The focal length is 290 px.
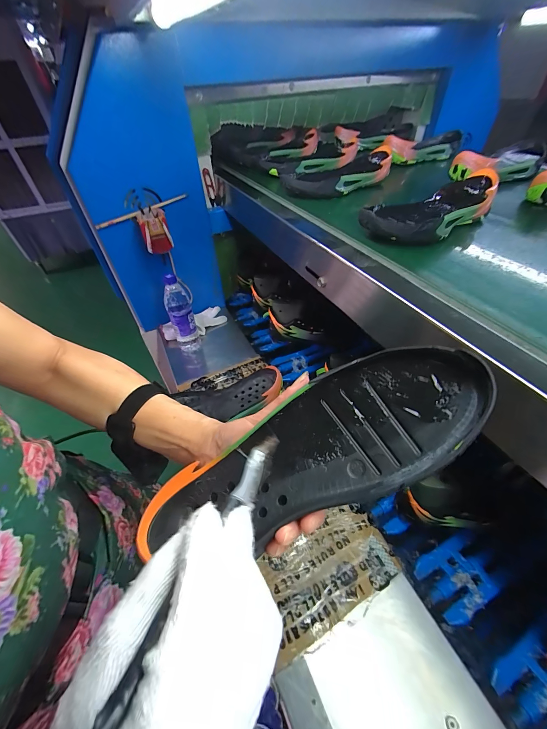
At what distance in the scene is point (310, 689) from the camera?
377 millimetres

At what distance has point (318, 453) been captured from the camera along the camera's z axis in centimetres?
22.8

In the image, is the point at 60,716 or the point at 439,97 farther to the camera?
the point at 439,97

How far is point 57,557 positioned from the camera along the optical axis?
8.24 inches

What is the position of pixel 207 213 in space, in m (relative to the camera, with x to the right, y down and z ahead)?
(-0.186, -0.427, 0.816)

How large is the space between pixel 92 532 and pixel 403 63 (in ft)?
3.836

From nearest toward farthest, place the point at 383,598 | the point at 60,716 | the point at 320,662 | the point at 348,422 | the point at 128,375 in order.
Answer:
the point at 60,716
the point at 348,422
the point at 128,375
the point at 320,662
the point at 383,598

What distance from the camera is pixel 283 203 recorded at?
587 mm

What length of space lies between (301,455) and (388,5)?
841 millimetres

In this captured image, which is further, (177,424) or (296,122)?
(296,122)

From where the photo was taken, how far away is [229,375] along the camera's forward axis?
76.7 cm

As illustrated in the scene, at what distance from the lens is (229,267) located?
93.6 cm

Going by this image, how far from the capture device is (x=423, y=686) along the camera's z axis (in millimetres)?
382

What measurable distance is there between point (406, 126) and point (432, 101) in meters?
0.080

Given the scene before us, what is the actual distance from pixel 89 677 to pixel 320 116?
43.77 inches

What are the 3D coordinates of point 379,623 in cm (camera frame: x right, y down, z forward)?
(15.6, 38.4, 42.7)

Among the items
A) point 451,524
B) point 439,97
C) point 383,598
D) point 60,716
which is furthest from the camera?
point 439,97

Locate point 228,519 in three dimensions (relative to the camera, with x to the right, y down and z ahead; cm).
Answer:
(-2.8, 9.5, 17.7)

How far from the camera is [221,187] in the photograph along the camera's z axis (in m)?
0.776

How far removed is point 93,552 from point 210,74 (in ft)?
2.802

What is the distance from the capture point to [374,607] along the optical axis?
437 millimetres

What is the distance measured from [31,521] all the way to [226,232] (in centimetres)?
82.6

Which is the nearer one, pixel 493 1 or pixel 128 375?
pixel 128 375
